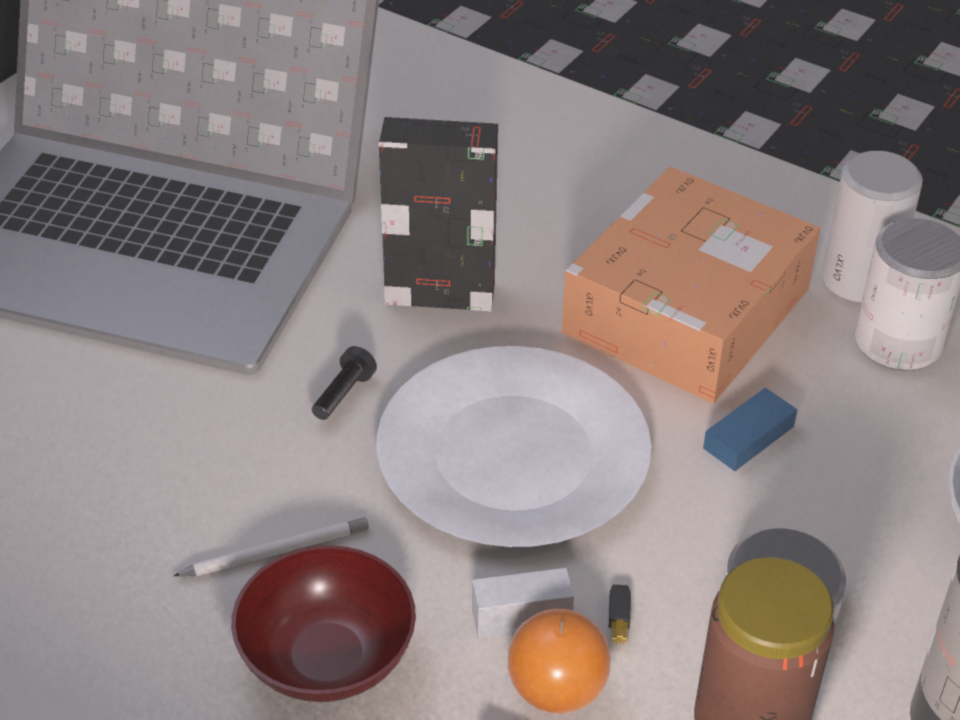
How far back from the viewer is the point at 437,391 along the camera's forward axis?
135.7cm

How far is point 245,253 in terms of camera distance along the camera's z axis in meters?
1.477

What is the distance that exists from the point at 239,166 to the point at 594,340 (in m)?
0.388

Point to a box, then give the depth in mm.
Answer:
(689, 282), 1366 mm

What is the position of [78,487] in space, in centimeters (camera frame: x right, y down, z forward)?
(-31.1, 9.9, 129.4)

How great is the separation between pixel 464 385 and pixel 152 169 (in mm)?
408

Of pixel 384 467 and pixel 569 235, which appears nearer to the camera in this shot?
pixel 384 467

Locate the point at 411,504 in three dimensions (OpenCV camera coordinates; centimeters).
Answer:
(-5.2, 10.9, 126.4)

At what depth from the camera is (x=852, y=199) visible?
4.556ft

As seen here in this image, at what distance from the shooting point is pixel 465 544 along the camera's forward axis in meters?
1.257

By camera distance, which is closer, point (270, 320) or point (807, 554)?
point (807, 554)

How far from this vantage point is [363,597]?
3.939 feet

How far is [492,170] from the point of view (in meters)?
1.338

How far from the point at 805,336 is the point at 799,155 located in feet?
5.545

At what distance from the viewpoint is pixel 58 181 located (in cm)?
154.9

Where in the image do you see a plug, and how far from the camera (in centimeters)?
(619,613), 119.7 centimeters

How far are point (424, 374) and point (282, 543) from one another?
202 mm

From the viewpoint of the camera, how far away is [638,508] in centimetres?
128.4

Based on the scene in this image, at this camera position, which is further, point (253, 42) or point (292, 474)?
point (253, 42)
